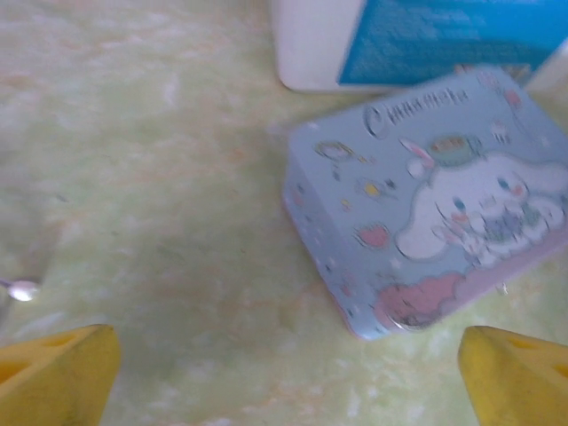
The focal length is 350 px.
Prompt: Compute the depth of point 246,241 in camera coordinates. Report lengths in inches.
Response: Around 9.9 inches.

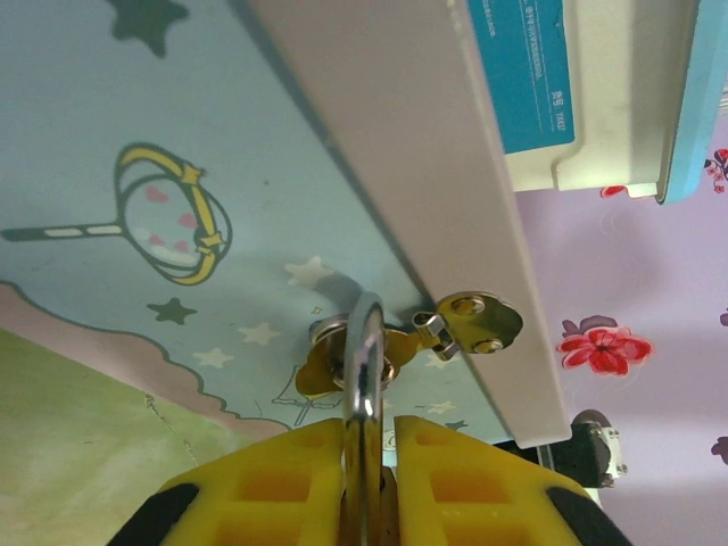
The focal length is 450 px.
Prompt: Compute the depth of point 66,403 in camera coordinates. Report lengths in inches.
Response: Around 4.1 inches.

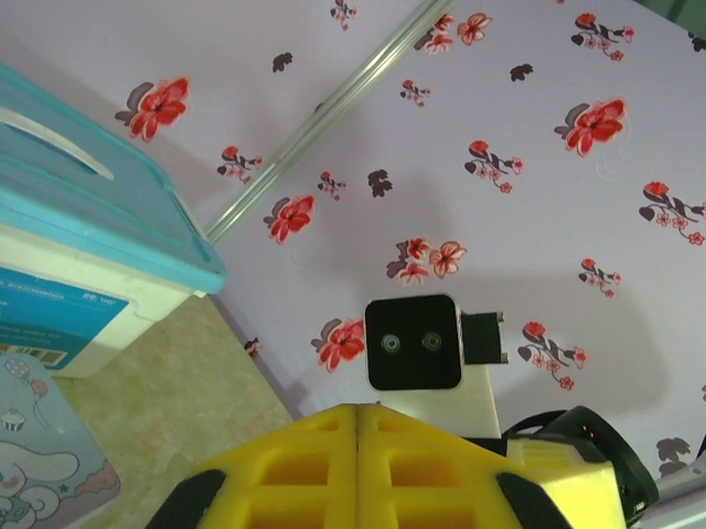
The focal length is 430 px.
Prompt: Compute the depth of point 346,400 in camera coordinates. Report lengths in inches.
Response: Around 30.7 inches.

